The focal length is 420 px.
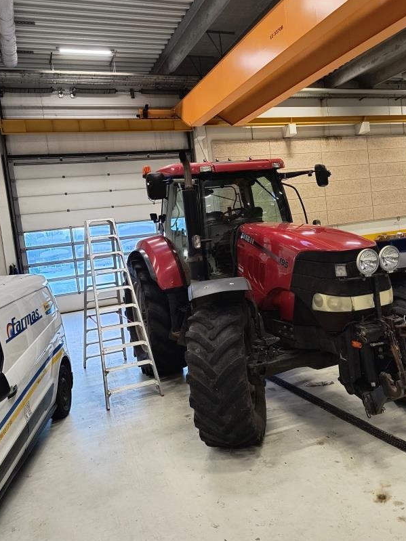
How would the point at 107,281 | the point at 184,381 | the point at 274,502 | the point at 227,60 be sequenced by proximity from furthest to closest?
the point at 107,281 > the point at 227,60 > the point at 184,381 > the point at 274,502

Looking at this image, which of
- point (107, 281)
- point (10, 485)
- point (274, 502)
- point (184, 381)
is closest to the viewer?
point (274, 502)

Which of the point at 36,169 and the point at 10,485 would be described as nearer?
the point at 10,485

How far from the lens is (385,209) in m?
12.2

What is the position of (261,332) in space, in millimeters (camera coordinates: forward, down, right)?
(2968, 433, 412)

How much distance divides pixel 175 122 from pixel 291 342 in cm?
796

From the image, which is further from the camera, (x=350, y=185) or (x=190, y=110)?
(x=350, y=185)

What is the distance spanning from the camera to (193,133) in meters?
10.1

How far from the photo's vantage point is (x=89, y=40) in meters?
7.31

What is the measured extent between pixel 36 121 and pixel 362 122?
8442 millimetres

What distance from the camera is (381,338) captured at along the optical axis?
250 centimetres

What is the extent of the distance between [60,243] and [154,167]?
275cm

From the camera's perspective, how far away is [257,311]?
2.93 metres

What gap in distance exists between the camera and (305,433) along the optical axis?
2.95m

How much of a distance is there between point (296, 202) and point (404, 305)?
846cm

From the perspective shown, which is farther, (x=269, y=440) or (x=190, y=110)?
(x=190, y=110)

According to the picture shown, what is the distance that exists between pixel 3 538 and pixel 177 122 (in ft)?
29.1

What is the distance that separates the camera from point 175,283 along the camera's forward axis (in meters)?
3.88

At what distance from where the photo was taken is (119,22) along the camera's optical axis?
22.2 feet

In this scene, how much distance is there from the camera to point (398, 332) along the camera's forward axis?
2.50 metres

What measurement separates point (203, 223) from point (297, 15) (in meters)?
3.25

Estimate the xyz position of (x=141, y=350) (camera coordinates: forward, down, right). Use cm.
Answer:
(474, 88, -68)

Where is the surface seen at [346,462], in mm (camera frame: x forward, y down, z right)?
(2545, 1143, 856)
